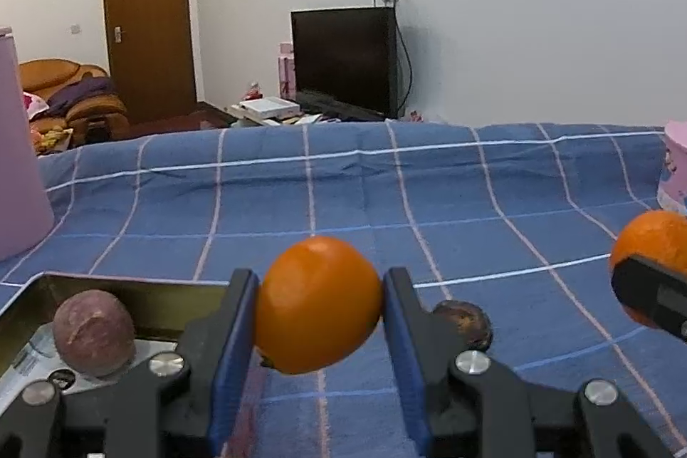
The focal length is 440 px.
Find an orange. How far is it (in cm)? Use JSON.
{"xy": [322, 295], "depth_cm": 10.6}
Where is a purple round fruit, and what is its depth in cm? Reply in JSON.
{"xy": [92, 328], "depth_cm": 19.1}
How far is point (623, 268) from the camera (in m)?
0.12
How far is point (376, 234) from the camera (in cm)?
36.3
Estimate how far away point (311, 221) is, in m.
0.39
